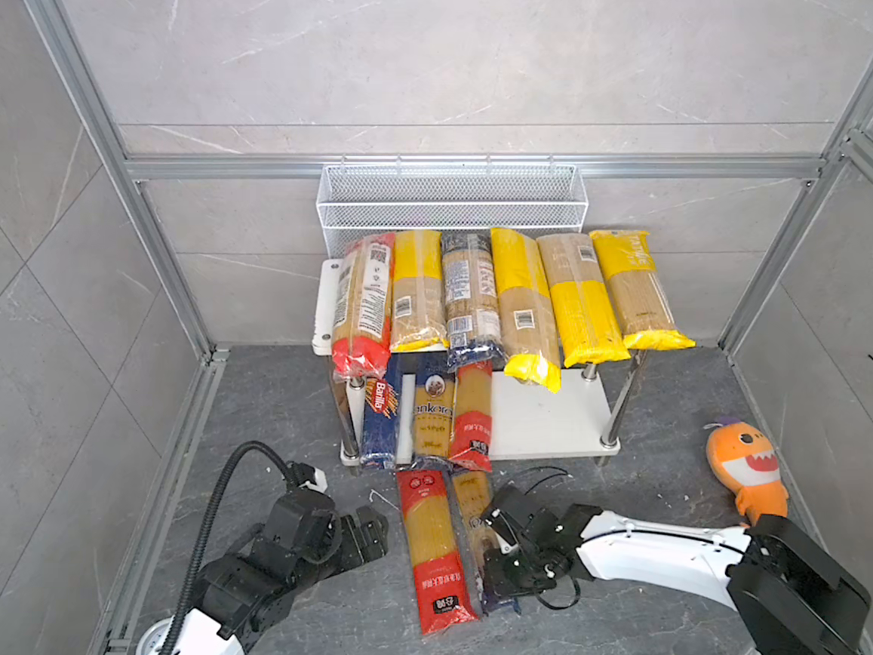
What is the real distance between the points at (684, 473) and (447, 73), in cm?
80.0
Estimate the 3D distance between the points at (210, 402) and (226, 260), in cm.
29.3
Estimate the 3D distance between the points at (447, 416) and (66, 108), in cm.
76.5
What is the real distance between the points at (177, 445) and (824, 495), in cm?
124.1
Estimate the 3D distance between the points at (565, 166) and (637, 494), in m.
0.59
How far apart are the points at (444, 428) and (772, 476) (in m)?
0.57
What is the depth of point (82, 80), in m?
0.82
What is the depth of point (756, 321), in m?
1.19
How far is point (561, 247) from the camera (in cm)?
85.1
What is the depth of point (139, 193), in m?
0.96
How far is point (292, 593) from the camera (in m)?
0.56
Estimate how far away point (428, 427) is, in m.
0.97
